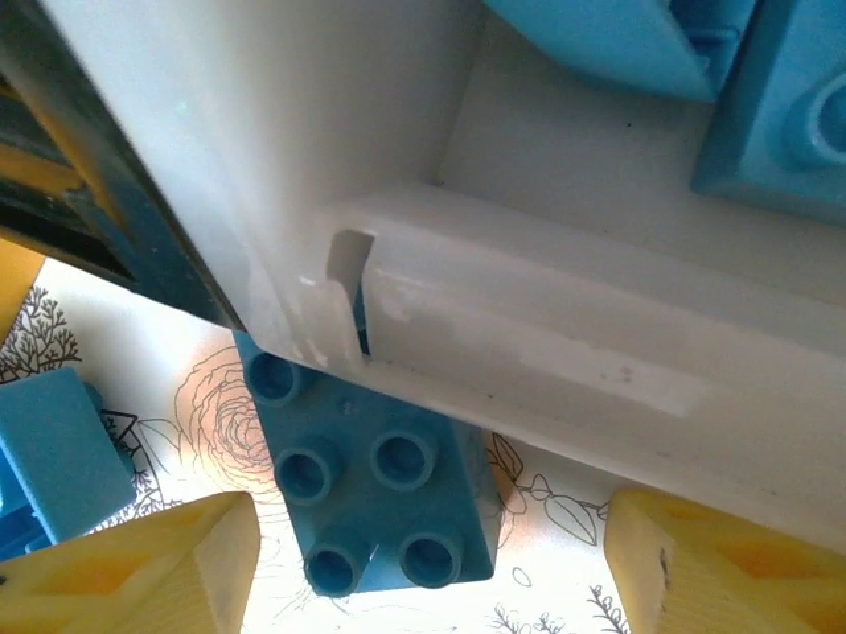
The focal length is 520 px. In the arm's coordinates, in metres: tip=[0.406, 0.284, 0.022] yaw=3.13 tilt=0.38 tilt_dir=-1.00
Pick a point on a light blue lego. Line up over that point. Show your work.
Light blue lego: pixel (386, 481)
Spot straight below the gripper: (433, 513)
Gap right in the picture ≈ -0.003 m
Gap up in the picture ≈ 0.014 m
Picture right, in the arm's axes = (cos(yaw), sin(yaw)) = (cos(3.13), sin(3.13)) = (-1.000, 0.012)
Picture up, in the arm's axes = (-sin(yaw), cos(yaw)) = (-0.012, -1.000)
Move = gap right * picture right + gap up * picture up = -0.003 * (-1.000, 0.012) + 0.014 * (-0.012, -1.000) = (0.003, -0.014) m
New position = tip + move = (0.406, 0.284) + (0.003, -0.014) = (0.409, 0.270) m
Distance to move = sqrt(0.003^2 + (-0.014)^2) = 0.014 m
Already lined up (within 0.02 m)? 0.014 < 0.02, so yes
